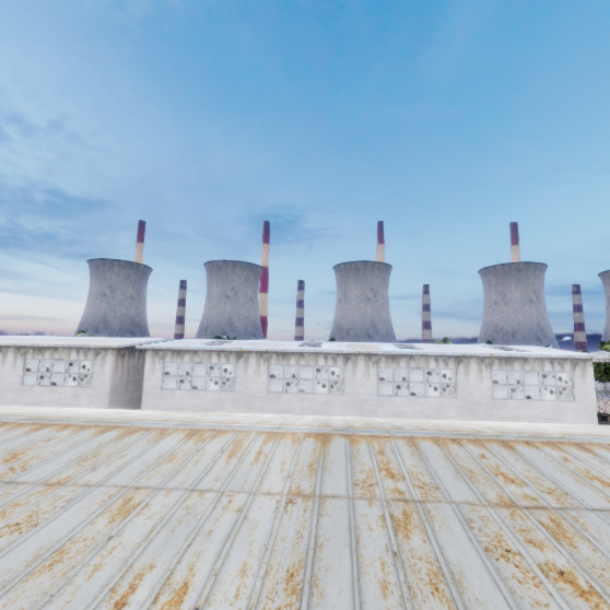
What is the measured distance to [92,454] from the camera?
7837 millimetres

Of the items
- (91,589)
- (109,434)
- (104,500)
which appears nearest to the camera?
(91,589)

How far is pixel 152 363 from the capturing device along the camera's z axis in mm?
26834

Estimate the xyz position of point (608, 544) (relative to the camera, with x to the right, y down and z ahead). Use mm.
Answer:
(4250, 3379, 4696)

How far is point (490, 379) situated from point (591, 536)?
21.5 m

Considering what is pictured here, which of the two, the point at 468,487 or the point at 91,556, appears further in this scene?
the point at 468,487

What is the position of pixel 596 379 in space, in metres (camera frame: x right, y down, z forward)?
(54.94, 14.42, 63.54)

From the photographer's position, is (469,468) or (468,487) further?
(469,468)

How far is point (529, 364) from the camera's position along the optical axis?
2417 cm

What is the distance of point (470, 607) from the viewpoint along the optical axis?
3.72m

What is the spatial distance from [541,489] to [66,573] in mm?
7482

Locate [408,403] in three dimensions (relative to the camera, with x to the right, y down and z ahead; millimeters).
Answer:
(7425, 7181, 24600)

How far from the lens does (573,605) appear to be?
3.72 m

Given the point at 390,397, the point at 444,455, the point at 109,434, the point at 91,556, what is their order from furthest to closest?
1. the point at 390,397
2. the point at 109,434
3. the point at 444,455
4. the point at 91,556

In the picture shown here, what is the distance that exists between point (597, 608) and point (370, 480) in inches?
138

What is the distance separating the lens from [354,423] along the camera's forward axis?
1163 centimetres

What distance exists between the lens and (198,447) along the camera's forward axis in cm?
820

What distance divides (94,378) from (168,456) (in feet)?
76.8

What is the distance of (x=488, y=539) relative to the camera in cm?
484

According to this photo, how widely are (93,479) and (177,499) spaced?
1.94 m

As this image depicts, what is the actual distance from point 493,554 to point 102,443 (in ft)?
27.2

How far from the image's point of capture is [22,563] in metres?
4.49
